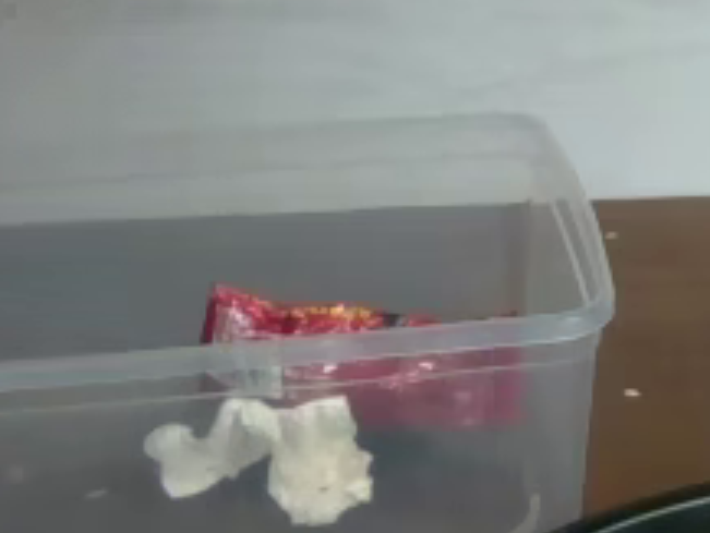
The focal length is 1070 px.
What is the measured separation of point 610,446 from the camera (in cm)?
39.4

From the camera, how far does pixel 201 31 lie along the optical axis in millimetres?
572

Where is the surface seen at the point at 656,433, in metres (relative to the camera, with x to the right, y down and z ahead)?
(0.117, 0.065, 0.400)

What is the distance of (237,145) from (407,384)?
32.2 cm

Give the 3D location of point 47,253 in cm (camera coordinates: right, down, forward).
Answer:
(-12.6, -0.4, 47.7)

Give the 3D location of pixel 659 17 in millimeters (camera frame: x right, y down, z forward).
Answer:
(161, -132, 553)

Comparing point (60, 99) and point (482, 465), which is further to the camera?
point (60, 99)

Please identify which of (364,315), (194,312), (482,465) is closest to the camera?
(482,465)

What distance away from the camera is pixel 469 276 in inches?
18.45

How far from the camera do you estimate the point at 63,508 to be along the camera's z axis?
32.1 centimetres

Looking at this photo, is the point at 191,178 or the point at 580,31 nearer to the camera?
the point at 191,178

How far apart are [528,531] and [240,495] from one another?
9.2 cm

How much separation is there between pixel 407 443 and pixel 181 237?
0.190m

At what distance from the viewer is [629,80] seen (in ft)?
1.865

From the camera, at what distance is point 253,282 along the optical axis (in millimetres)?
478

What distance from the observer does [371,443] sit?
313 mm

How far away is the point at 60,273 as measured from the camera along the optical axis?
18.86 inches

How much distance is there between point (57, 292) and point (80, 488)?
0.587 feet

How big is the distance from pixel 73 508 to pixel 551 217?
7.17 inches

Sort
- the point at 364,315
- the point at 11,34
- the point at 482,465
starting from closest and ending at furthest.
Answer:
1. the point at 482,465
2. the point at 364,315
3. the point at 11,34

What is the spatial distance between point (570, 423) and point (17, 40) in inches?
15.14

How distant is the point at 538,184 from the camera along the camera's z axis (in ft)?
1.378
